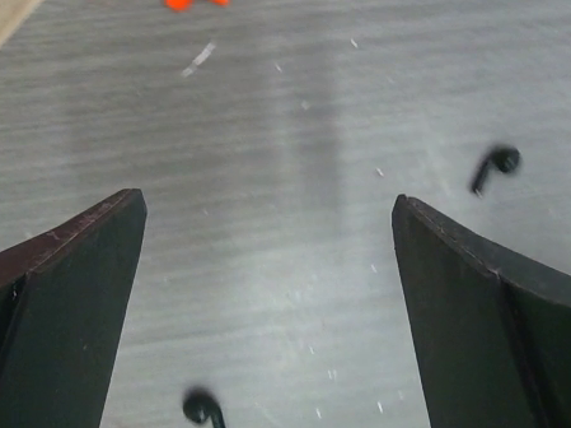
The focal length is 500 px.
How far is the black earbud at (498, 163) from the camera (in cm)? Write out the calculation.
True span ≈ 2.8 cm
Endpoints: (473, 179), (518, 151)
Span in pixels = √((518 - 473)² + (179 - 151)²) = 53 px
Depth = focal length · true span / span in pixels = 500 · 2.8 / 53 = 26.4 cm
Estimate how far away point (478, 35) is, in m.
0.272
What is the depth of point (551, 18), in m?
0.275
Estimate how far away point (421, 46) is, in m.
0.270
